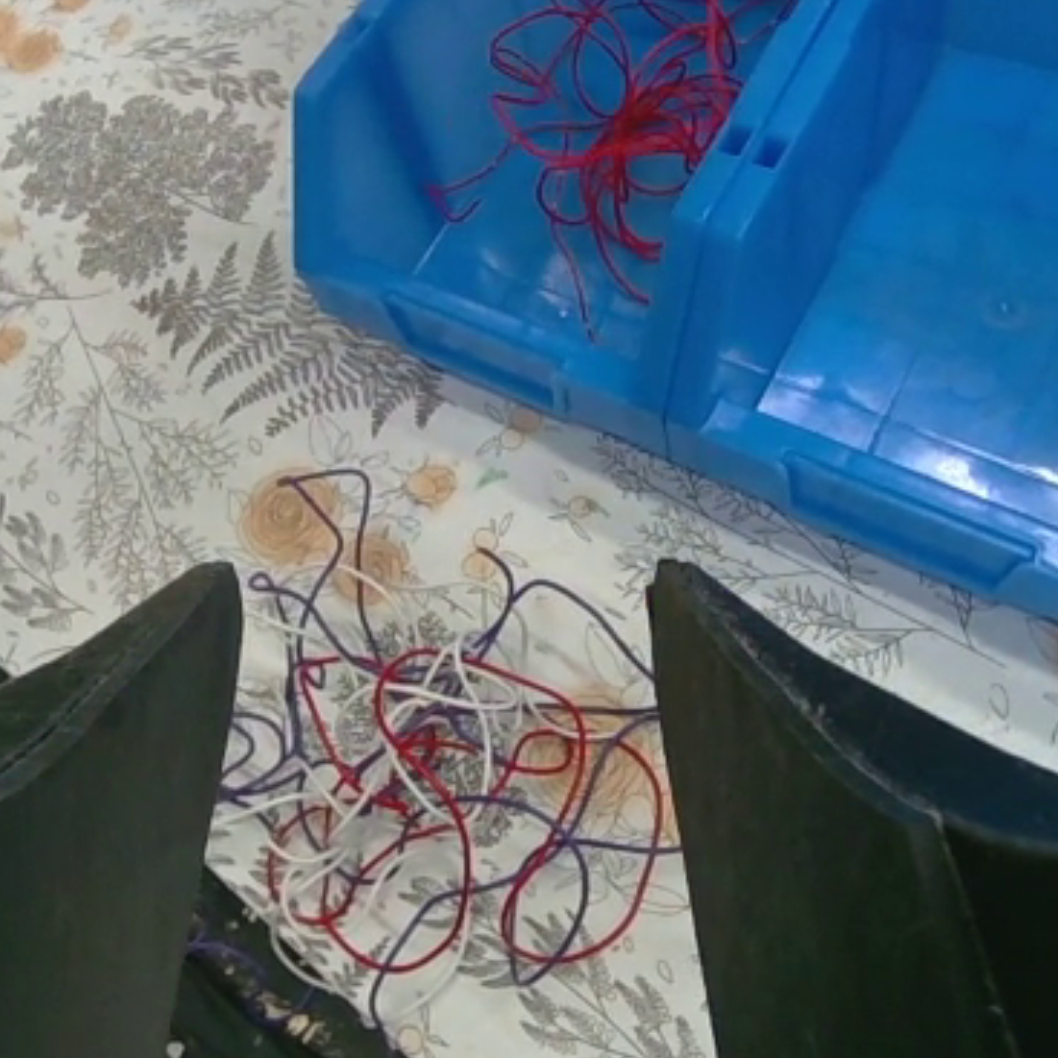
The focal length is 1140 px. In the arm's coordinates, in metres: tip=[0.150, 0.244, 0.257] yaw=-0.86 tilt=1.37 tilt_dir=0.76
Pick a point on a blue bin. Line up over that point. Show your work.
Blue bin: at (1039, 243)
Spot straight below the gripper: (639, 861)
Error right in the image ~ 0.164 m
Error up in the image ~ 0.210 m
Image right, in the arm's axes = (cos(yaw), sin(yaw)) = (cos(-0.86), sin(-0.86)) = (0.652, -0.758)
Image up, in the arm's axes = (-sin(yaw), cos(yaw)) = (0.758, 0.652)
Move = error right * image right + error up * image up = 0.164 * (0.652, -0.758) + 0.210 * (0.758, 0.652) = (0.266, 0.013) m
Goal = tip + move = (0.150, 0.244) + (0.266, 0.013) = (0.416, 0.257) m
Length of the move = sqrt(0.266**2 + 0.013**2) = 0.266 m
Lined up already (within 0.02 m)? 0.266 >= 0.02, so no
